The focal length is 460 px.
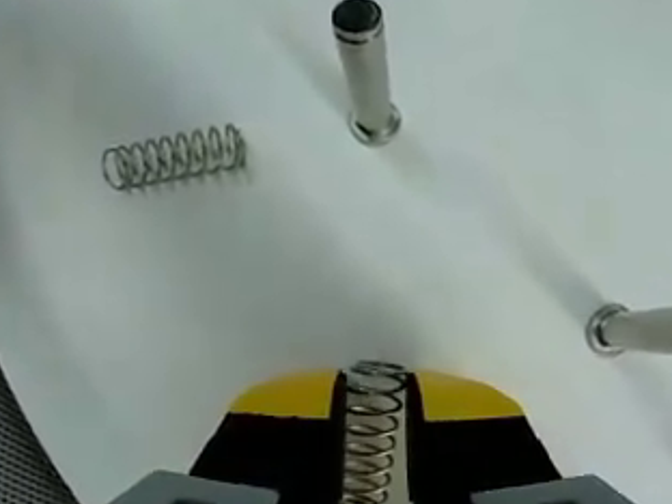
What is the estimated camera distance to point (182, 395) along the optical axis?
0.14 metres

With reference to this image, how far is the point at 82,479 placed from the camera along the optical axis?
0.452ft

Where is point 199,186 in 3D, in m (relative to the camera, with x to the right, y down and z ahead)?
(-0.046, -0.021, 0.147)

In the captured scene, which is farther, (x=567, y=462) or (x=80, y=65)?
(x=80, y=65)

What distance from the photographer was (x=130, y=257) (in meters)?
0.15

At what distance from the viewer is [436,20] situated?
0.471ft

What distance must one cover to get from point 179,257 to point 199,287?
1.2 cm

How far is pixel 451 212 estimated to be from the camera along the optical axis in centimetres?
13.4

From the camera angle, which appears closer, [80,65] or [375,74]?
[375,74]

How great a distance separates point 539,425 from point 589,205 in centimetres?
7.0

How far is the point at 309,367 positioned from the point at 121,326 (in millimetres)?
66

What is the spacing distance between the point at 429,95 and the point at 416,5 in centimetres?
3.8

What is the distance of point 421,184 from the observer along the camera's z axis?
0.446 ft

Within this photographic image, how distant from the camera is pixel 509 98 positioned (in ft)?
0.45

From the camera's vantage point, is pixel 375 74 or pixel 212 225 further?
pixel 212 225

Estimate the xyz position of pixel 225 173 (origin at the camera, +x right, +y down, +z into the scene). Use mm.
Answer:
(-37, -25, 146)

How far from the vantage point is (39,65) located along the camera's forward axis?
0.17 meters
